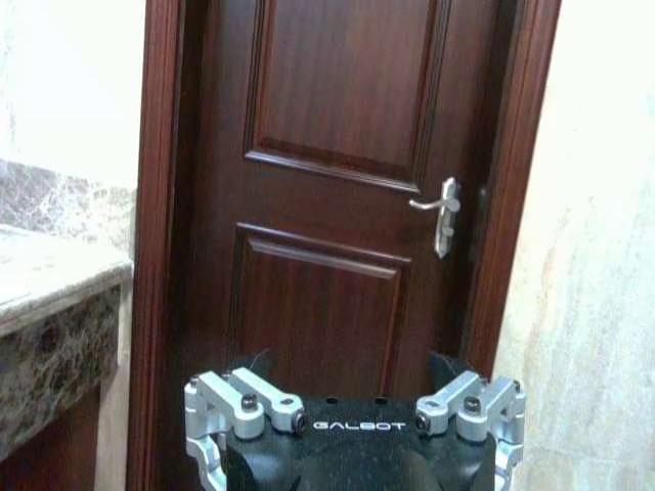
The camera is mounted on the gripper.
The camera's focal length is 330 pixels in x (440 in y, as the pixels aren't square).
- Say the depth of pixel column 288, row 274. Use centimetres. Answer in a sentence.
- Pixel column 288, row 274 lies at roughly 87.9cm from the camera.
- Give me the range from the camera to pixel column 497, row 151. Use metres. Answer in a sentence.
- The depth of pixel column 497, row 151 is 0.723m.
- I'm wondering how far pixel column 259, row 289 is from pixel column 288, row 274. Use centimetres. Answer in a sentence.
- Pixel column 259, row 289 lies at a distance from pixel column 288, row 274 of about 8.4cm.
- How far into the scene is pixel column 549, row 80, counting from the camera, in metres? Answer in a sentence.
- The distance from the camera to pixel column 549, row 80 is 0.703m.
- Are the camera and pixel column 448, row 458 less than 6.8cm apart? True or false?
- false
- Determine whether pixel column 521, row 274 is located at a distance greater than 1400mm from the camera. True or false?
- false
